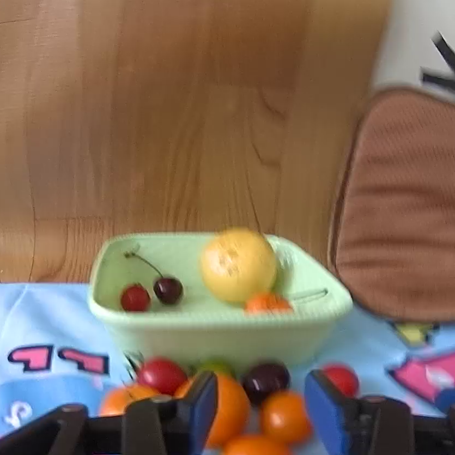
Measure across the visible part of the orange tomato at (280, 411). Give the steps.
Actual span ≈ 3.1 cm
Edge pixels: (275, 392), (291, 447)
Span in the image = √((291 − 275)² + (447 − 392)²) = 57 px
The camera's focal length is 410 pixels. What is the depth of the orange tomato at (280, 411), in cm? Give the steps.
Depth = focal length × actual span ÷ span in the image = 410 × 3.1 ÷ 57 = 22.3 cm
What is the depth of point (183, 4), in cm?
30.1
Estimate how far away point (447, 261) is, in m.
0.494
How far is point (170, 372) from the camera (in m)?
0.220
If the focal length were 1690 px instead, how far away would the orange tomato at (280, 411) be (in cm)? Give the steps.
Depth = focal length × actual span ÷ span in the image = 1690 × 3.1 ÷ 57 = 91.9 cm
